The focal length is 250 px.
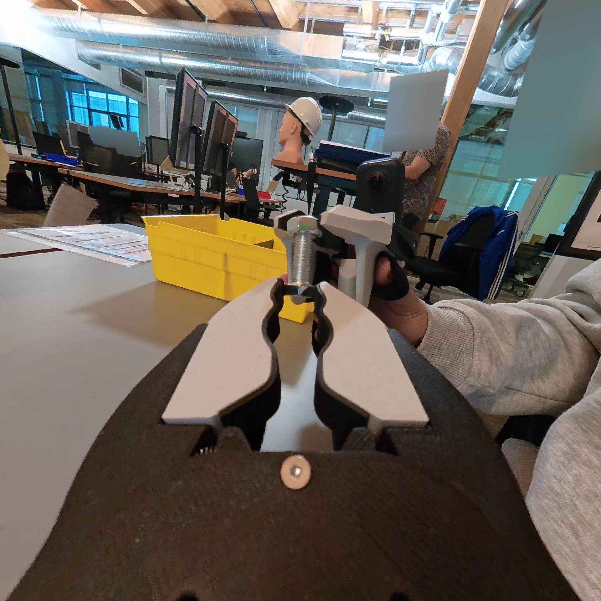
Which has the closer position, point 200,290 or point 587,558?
point 587,558

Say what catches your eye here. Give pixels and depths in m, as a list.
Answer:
- nut (299,290): 0.128 m
- yellow bin (208,257): 0.374 m
- grey table (81,325): 0.282 m

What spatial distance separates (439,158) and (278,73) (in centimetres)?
399.8

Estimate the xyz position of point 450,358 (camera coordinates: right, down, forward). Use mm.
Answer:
(147, 57, 248)

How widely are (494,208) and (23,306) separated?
8.759 ft

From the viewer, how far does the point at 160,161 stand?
3205mm

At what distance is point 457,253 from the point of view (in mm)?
2158

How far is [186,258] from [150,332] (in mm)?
137

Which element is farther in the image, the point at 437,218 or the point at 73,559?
the point at 437,218

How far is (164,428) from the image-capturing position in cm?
6.2

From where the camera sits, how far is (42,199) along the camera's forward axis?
3.552m

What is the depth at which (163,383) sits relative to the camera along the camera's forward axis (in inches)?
2.86

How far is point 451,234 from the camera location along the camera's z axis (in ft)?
7.540

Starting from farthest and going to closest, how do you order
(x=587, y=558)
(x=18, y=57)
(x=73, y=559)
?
(x=18, y=57)
(x=587, y=558)
(x=73, y=559)

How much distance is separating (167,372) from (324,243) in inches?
5.56

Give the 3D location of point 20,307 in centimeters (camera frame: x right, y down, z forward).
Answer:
(-32.4, 0.8, 29.2)

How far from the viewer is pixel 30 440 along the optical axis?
16.4 centimetres

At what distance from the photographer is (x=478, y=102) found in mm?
3273
